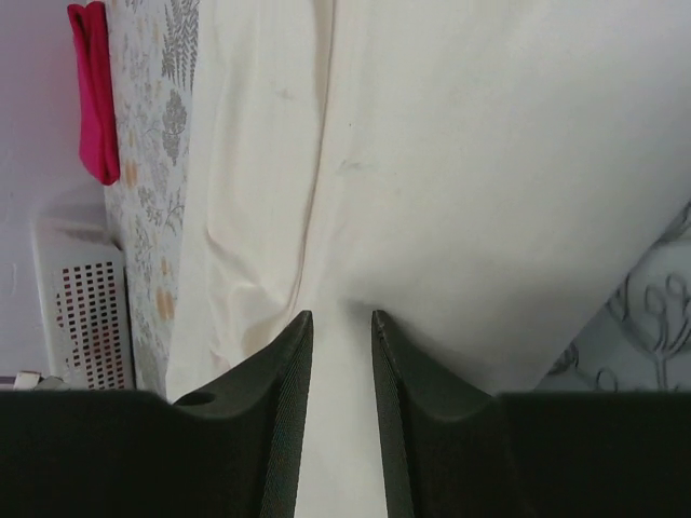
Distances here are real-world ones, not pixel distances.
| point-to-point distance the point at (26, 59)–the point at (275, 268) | 733 mm |
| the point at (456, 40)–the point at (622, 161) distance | 53 mm |
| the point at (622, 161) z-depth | 86 mm |
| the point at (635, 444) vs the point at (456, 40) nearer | The point at (635, 444) |
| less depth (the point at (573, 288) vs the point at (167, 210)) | The point at (573, 288) |
